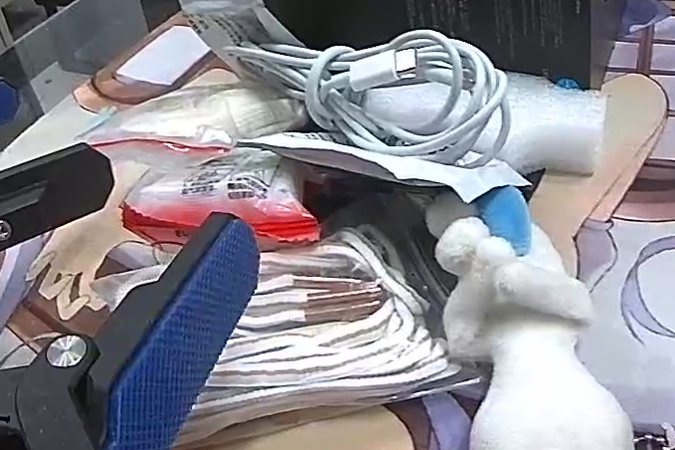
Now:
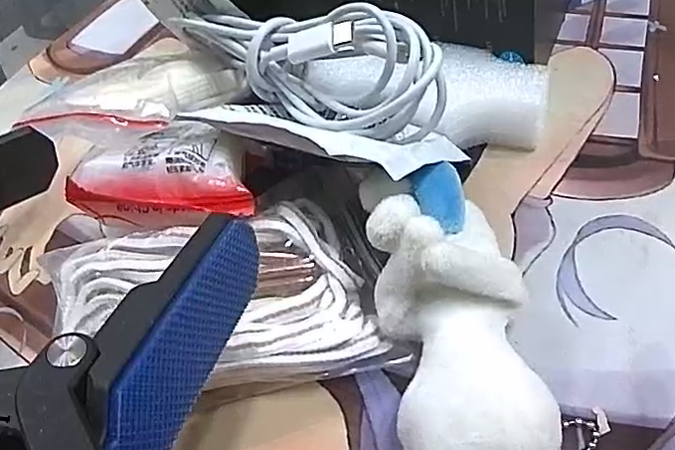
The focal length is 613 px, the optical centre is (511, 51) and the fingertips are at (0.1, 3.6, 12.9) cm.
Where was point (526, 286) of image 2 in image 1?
[593, 305]
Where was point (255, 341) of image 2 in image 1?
[323, 365]
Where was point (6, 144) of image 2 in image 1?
[63, 160]
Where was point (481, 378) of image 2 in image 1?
[554, 396]
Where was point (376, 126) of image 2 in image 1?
[439, 152]
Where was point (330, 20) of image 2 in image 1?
[392, 47]
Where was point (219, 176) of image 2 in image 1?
[282, 202]
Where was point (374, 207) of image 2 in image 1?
[444, 230]
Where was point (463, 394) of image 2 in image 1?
[537, 412]
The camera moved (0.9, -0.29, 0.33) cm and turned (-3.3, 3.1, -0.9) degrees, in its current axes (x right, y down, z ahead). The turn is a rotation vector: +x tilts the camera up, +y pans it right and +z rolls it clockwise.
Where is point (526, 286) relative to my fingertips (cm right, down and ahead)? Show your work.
Match in image 1: (593, 305)
Lens distortion: too large to triangulate
Estimated depth ≈ 17.1 cm
Right of the camera ≈ 0.4 cm
Down from the camera ≈ 6.9 cm
From the fingertips = (right, down, depth) - fingertips = (0.4, 6.9, 17.1) - (0.1, 3.6, 12.9) = (0.3, 3.3, 4.2) cm
Between the fingers? no
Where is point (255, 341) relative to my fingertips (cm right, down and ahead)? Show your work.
Match in image 1: (323, 365)
Lens distortion: too large to triangulate
Estimated depth ≈ 13.2 cm
Right of the camera ≈ -6.5 cm
Down from the camera ≈ 7.3 cm
From the fingertips = (right, down, depth) - fingertips = (-6.5, 7.3, 13.2) - (0.1, 3.6, 12.9) = (-6.6, 3.7, 0.3) cm
Between the fingers? no
